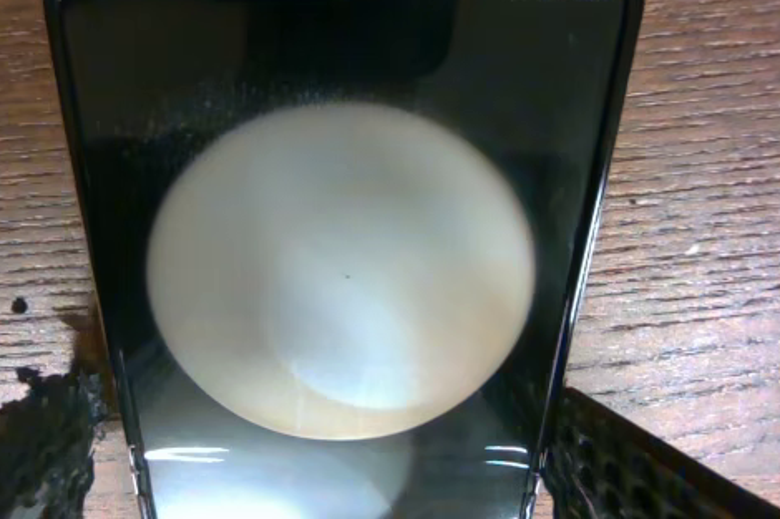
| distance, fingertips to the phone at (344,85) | 5.8cm. |
